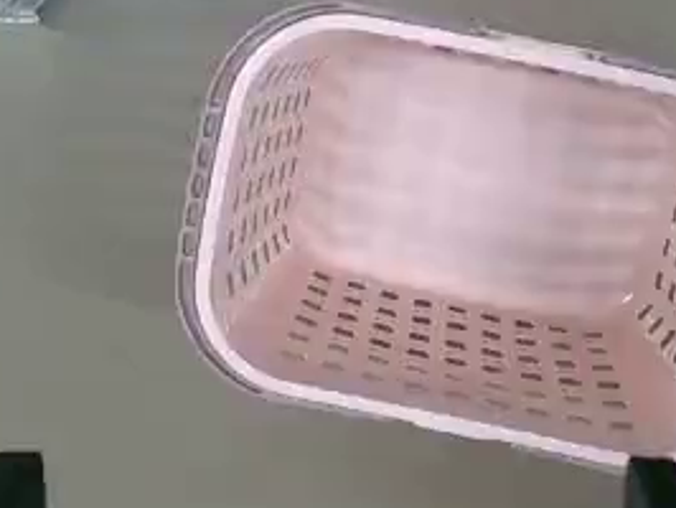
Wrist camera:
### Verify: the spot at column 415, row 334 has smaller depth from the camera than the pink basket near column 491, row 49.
no

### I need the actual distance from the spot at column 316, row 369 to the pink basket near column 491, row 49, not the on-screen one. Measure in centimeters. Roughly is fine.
They're about 19cm apart.

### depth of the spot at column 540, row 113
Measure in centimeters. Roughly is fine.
Depth: 62cm.

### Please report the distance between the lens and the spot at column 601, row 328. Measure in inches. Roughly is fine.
25in from the camera.

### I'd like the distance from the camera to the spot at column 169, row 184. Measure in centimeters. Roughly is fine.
Its depth is about 66cm.

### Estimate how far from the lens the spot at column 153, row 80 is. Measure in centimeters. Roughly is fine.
Somewhere near 64cm.

